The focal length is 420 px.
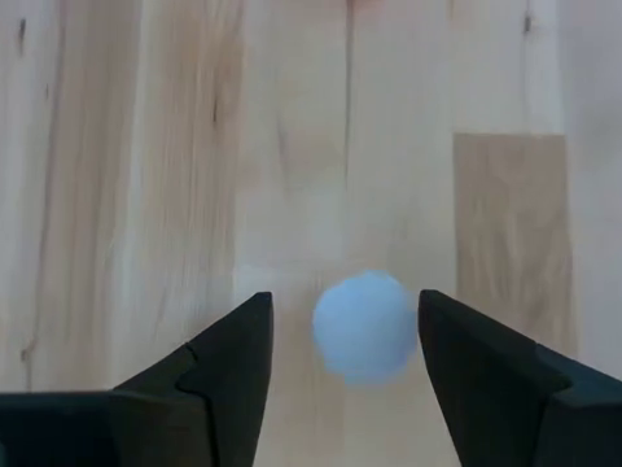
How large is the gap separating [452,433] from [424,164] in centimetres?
11.0

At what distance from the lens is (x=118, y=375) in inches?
6.22

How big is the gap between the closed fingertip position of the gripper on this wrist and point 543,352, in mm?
49

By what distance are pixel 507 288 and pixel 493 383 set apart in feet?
0.34

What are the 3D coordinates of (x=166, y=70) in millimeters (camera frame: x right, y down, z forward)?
(-61, -68, 175)

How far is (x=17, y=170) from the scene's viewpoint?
0.17m

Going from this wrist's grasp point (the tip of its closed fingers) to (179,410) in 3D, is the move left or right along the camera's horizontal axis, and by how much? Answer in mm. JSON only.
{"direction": "left", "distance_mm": 25}

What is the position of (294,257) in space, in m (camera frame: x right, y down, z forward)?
(-0.006, 0.009, 0.165)

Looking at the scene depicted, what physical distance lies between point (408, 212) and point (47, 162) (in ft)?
0.48

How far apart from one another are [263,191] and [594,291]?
0.447 feet

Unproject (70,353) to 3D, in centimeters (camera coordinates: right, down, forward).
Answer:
(-9.2, 4.6, 15.9)

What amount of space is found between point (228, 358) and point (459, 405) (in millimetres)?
48

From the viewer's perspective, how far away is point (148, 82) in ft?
0.57

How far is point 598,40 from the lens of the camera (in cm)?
17.9

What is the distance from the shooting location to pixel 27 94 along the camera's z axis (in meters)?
0.17

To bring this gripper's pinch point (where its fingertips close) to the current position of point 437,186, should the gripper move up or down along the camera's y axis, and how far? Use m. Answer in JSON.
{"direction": "up", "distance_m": 0.039}

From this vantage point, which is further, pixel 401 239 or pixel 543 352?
pixel 401 239

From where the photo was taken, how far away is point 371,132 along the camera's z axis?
172 mm

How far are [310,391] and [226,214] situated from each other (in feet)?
0.25

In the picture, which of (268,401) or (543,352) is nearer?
(543,352)

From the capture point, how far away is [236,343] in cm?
7.4

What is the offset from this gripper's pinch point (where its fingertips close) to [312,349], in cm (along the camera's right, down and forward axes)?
(-0.8, 2.4, 5.1)

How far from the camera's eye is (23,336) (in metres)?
0.16

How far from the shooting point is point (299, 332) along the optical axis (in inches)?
6.34
